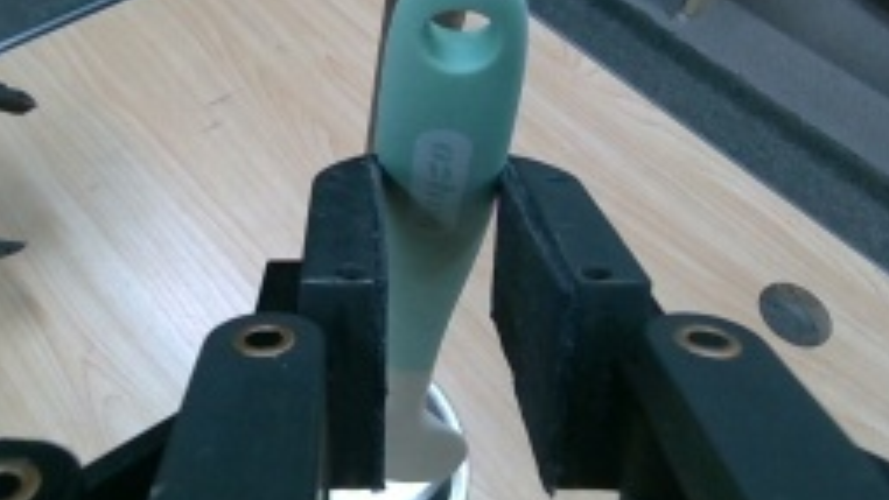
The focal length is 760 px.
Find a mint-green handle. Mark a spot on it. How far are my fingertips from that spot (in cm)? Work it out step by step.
Where the fingertips would meet: at (433, 215), depth ~ 11.2 cm
Mint-green handle: at (453, 71), depth ~ 9.2 cm
Forward = object depth - fingertip depth = 9.2 - 11.2 = -2.0 cm
Right of the fingertips ~ 0.1 cm
Down from the fingertips ~ -1.8 cm
Distance = sqrt(forward**2 + right**2 + down**2) = sqrt((-2.0)**2 + 0.1**2 + (-1.8)**2) = 2.7 cm
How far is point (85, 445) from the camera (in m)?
0.43
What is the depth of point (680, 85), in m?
1.54
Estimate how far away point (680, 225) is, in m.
0.56
